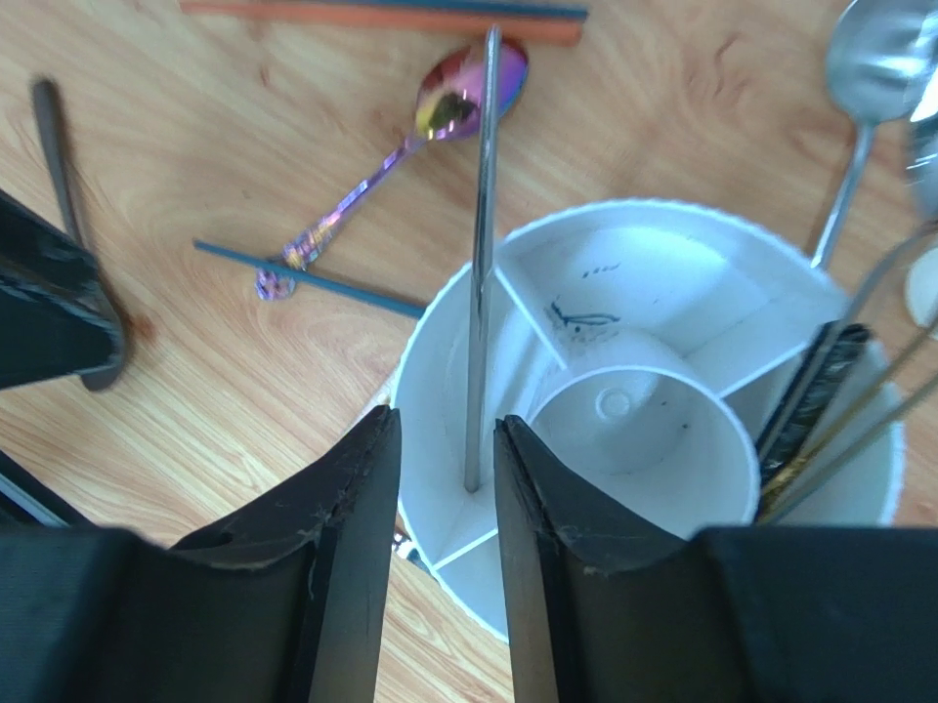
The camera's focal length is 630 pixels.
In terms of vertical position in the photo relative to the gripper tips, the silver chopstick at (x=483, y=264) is further up.
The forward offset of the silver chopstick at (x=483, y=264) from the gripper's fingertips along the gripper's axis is 6.1 cm.
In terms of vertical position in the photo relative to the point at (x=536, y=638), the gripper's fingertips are further up.
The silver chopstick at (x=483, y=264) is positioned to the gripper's right.
